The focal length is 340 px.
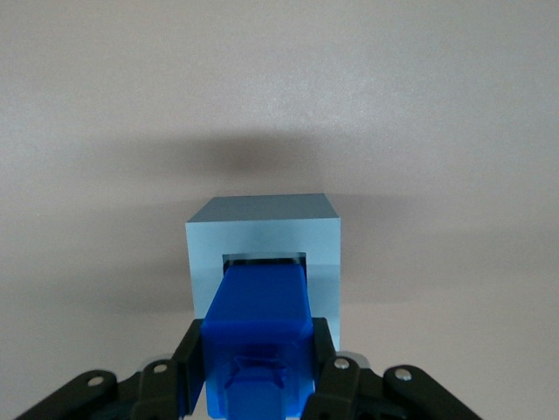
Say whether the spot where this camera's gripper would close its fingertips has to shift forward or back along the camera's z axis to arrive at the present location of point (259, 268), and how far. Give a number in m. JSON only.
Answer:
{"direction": "forward", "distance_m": 0.040}

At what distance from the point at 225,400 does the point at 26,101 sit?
0.877 feet

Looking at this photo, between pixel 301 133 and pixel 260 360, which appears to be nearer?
pixel 260 360

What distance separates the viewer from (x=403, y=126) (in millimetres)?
260

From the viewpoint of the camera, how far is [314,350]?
0.125 metres

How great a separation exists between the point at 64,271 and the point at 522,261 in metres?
0.391

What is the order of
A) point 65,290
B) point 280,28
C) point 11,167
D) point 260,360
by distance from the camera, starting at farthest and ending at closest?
point 65,290 > point 11,167 > point 280,28 > point 260,360

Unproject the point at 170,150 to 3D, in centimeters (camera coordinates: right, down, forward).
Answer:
(-8.8, -4.7, 26.4)

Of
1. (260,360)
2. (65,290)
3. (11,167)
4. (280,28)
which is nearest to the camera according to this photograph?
(260,360)

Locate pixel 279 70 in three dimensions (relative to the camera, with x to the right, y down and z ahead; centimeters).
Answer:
(-0.3, -10.5, 25.1)

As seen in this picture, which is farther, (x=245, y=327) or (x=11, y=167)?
(x=11, y=167)

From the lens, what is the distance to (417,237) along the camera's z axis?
27.9cm

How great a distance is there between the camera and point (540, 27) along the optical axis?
24.5 cm

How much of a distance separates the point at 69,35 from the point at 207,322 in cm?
24.1

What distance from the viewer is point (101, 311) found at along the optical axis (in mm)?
293

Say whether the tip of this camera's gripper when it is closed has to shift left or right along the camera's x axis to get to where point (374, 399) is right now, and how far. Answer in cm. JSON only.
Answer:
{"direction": "right", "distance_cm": 3.6}

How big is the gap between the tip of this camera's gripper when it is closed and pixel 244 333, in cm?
2.0

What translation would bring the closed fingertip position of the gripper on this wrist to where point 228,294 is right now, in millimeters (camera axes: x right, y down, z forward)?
(-17, -13, 8)

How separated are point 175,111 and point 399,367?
9.09 inches

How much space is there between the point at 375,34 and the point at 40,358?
395 millimetres

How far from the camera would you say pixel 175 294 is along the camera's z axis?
290mm

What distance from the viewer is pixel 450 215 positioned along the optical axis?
10.83 inches

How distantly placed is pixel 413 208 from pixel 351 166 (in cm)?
6.2

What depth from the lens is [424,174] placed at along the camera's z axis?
0.268 meters

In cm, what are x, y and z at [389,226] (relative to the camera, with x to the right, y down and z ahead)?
(8.8, 1.3, 27.7)

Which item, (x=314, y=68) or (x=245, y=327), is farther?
(x=314, y=68)

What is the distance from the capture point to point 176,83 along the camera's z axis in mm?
253
